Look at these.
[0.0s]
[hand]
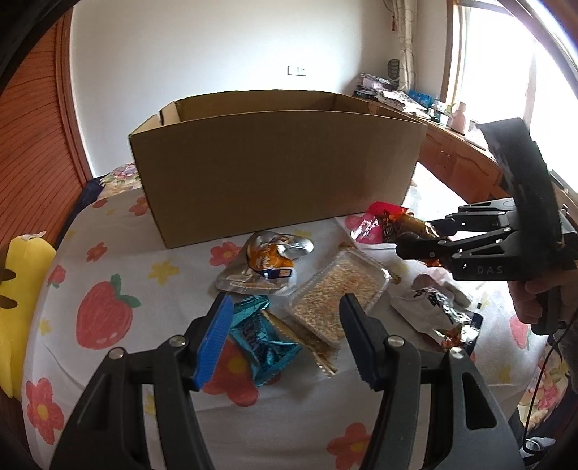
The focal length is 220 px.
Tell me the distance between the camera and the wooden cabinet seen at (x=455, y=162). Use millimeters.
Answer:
Its depth is about 1026 millimeters.
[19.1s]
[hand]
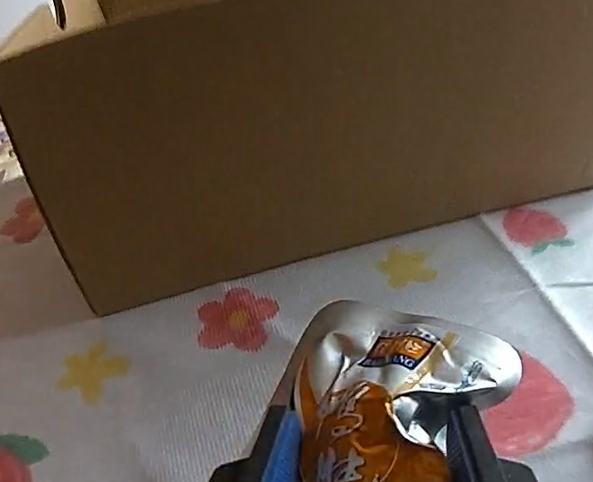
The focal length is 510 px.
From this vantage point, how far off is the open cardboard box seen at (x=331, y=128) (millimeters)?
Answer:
Somewhere near 187 millimeters.
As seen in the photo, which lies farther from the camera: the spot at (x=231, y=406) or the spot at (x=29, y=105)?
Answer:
The farther one is the spot at (x=231, y=406).
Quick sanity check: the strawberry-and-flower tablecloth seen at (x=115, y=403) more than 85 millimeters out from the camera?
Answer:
yes
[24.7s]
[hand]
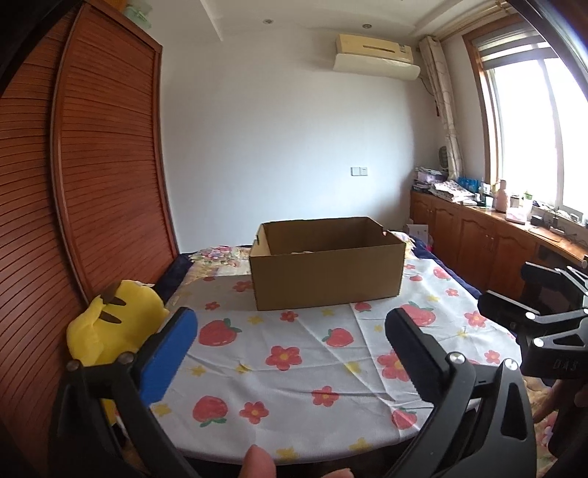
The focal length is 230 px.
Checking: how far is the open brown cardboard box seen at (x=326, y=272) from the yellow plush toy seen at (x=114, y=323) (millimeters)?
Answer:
586 millimeters
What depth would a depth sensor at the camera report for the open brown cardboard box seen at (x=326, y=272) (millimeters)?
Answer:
409 millimeters from the camera.
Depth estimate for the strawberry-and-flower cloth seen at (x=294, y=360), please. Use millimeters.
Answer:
312 millimeters from the camera.
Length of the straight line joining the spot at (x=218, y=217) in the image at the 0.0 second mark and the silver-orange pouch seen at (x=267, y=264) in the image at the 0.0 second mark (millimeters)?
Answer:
66 millimeters
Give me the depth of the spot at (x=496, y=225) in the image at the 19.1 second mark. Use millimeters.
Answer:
Approximately 235 millimeters.
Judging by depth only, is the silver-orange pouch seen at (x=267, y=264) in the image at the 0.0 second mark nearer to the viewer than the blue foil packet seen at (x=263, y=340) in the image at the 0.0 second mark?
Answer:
no
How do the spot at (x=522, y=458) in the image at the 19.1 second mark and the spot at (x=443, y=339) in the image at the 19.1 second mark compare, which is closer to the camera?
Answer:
Closer: the spot at (x=443, y=339) in the image at the 19.1 second mark
